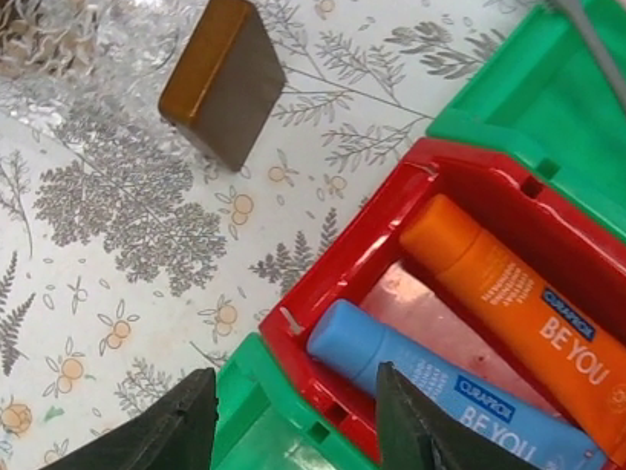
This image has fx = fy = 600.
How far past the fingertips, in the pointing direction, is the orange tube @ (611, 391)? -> 6.1cm
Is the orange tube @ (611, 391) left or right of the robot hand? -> right
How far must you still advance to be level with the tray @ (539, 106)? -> 18.7cm
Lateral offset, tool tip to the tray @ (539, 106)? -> right 12.0cm
